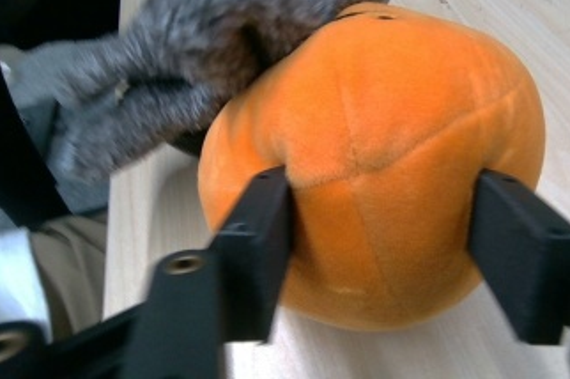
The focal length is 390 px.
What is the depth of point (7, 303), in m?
0.238
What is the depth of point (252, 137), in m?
0.101
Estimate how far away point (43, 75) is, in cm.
131.5
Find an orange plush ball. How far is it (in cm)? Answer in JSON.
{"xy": [397, 107], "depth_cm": 8.8}
